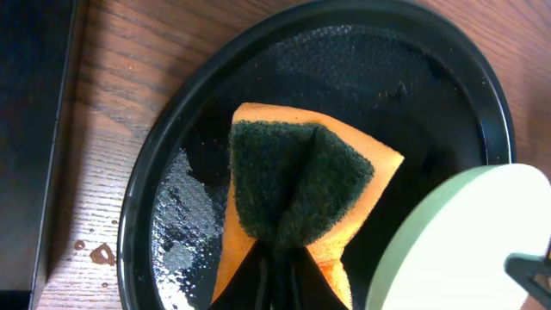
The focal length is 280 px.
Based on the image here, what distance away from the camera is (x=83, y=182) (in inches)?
6.77

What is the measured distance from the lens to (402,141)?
0.802 ft

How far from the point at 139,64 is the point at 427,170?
0.828ft

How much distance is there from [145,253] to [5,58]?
135mm

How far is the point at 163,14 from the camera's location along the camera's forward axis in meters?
0.170

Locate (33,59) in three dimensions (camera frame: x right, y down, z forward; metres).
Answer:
(-0.133, -0.052, 0.150)

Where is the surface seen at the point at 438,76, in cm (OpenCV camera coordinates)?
(14.0, -6.9, 24.2)

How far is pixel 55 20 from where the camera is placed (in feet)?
0.490

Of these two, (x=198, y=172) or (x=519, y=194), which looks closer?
(x=198, y=172)

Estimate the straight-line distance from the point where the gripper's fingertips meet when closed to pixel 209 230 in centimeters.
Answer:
11.3

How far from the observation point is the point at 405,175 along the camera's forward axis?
0.250 m

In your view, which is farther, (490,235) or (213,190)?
(490,235)

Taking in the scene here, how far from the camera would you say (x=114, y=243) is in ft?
0.606

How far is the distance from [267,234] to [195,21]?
0.494 feet

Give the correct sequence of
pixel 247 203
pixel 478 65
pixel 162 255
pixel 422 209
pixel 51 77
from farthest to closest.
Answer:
pixel 478 65 → pixel 422 209 → pixel 162 255 → pixel 51 77 → pixel 247 203

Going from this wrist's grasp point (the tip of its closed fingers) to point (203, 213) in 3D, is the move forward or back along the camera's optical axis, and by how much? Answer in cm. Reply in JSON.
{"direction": "forward", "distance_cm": 9.8}

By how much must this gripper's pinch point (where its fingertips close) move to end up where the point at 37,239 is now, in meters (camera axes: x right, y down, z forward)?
(-0.117, 0.007, 0.040)

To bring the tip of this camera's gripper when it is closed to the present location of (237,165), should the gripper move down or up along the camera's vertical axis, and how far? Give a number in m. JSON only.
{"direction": "up", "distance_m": 0.031}

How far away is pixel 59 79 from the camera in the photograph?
0.155 m

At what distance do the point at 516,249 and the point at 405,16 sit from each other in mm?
215

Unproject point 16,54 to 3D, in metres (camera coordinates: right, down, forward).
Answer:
(-0.139, -0.054, 0.148)

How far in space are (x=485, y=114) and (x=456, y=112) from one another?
0.116ft

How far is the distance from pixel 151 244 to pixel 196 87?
0.357 feet

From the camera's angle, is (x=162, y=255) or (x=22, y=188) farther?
(x=162, y=255)

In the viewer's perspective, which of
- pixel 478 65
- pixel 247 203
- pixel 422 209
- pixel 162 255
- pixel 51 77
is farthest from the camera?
pixel 478 65

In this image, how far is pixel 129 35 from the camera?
166mm

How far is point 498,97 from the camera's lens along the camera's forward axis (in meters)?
0.261
